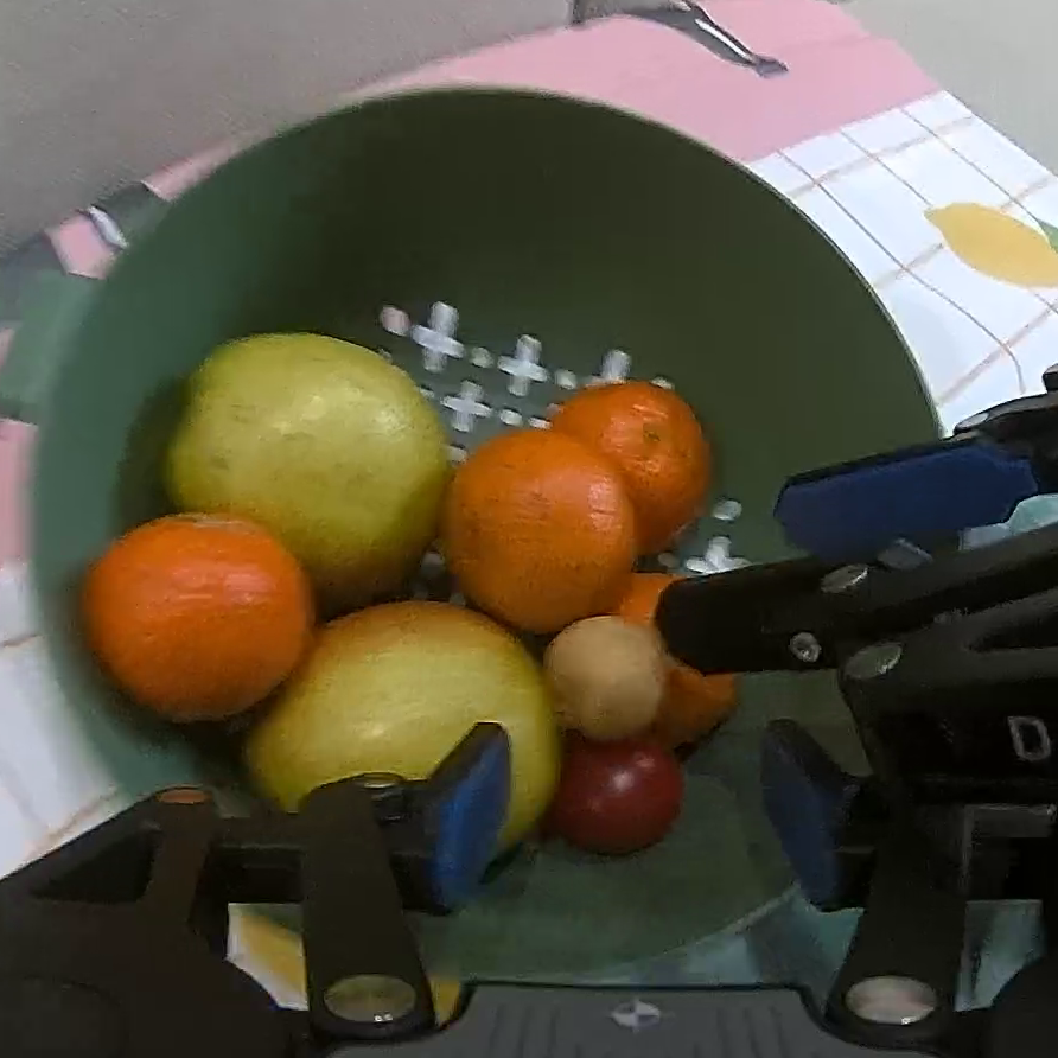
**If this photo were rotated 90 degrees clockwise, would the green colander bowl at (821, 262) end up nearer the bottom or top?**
Bottom

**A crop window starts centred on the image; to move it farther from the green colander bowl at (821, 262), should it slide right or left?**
Left

